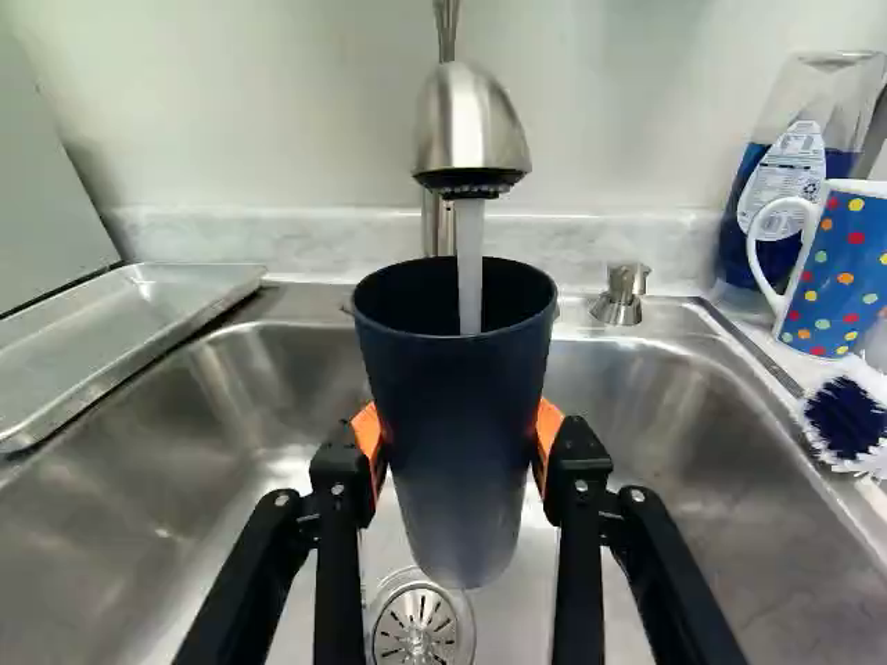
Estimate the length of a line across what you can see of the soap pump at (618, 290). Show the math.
Physical span ≈ 6.5 cm
Endpoints: (614, 324), (623, 263)
Span in pixels = √((623 - 614)² + (324 - 263)²) = 62 px
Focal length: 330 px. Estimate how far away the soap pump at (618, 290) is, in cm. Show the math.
Distance from the camera = focal length × physical span / span in pixels = 330 × 6.5 / 62 = 34.6 cm
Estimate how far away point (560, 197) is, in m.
0.42
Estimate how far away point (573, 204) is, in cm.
42.0
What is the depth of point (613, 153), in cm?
38.3
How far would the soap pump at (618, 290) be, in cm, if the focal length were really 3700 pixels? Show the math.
Distance from the camera = focal length × physical span / span in pixels = 3700 × 6.5 / 62 = 387.9 cm
